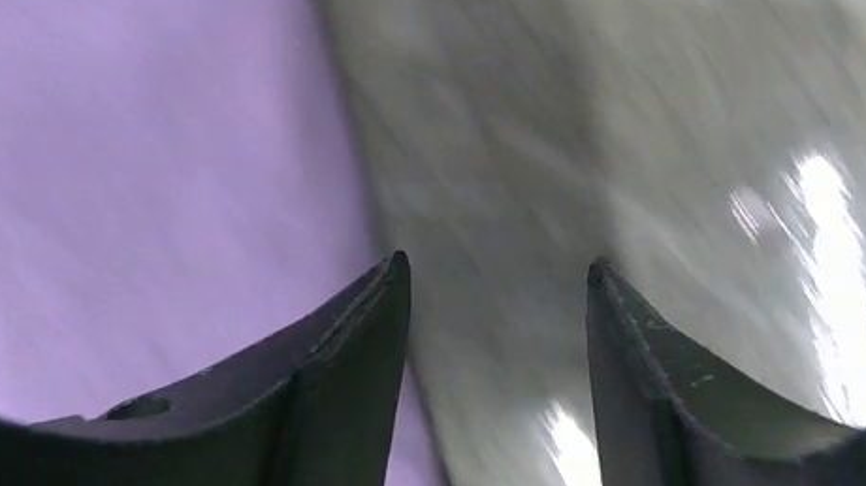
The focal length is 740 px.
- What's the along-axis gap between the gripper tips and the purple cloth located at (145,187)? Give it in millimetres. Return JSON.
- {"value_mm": 21}
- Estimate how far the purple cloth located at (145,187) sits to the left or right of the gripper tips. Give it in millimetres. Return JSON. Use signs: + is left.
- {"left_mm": 78}
